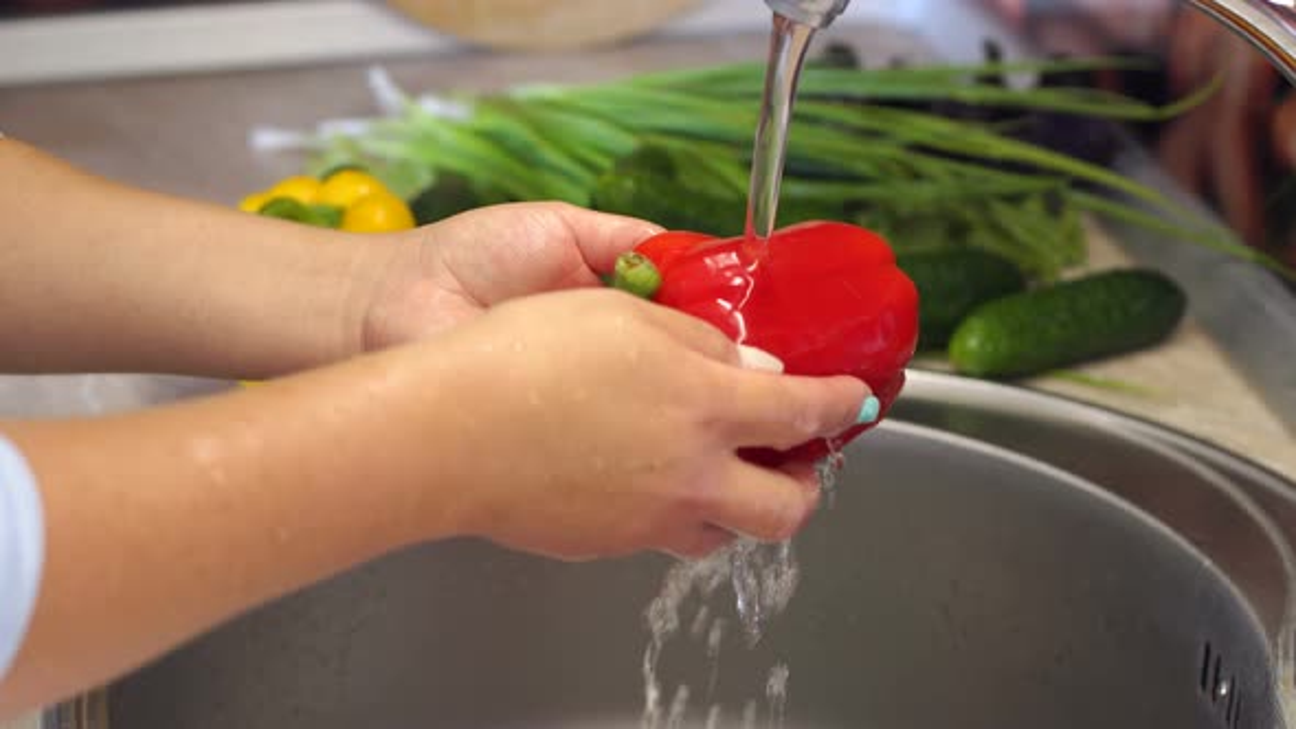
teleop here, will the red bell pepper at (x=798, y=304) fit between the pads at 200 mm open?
Yes.
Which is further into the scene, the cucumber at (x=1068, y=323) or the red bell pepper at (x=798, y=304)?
cucumber
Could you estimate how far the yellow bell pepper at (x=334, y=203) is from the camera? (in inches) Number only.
40.8
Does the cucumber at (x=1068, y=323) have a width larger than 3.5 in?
No.
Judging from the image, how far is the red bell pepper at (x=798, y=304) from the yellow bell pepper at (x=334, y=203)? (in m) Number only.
0.392
